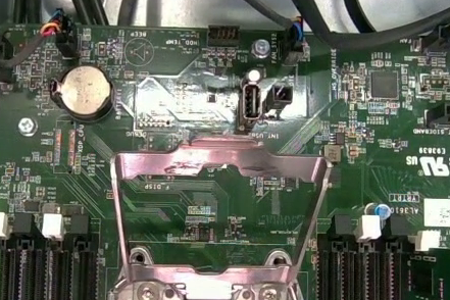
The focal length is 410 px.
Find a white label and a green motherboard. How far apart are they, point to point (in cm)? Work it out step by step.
White label: pixel (439, 211), depth ≈ 16.5 cm
Green motherboard: pixel (362, 109), depth ≈ 16.8 cm
Difference across the image ≈ 5.2 cm
Depth difference = 16.8 − 16.5 = 0.3 cm
Distance = √(difference across the image² + depth difference²) = √(5.2² + 0.3²) = 5.2 cm
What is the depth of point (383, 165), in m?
0.166
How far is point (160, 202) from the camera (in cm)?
16.4
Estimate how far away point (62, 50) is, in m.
0.161
